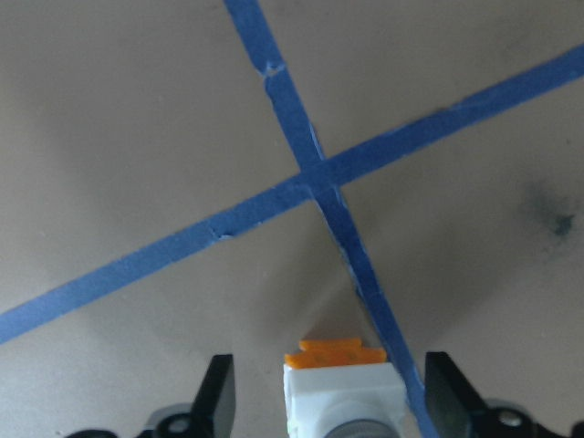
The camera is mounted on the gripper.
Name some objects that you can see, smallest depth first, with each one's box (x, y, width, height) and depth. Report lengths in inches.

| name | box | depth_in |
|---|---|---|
| blue tape | [225, 0, 213, 438] | 5.5 |
| blue tape | [326, 45, 258, 140] | 6.0 |
| blue tape | [0, 176, 311, 168] | 6.0 |
| orange plastic piece | [285, 338, 102, 31] | 6.3 |

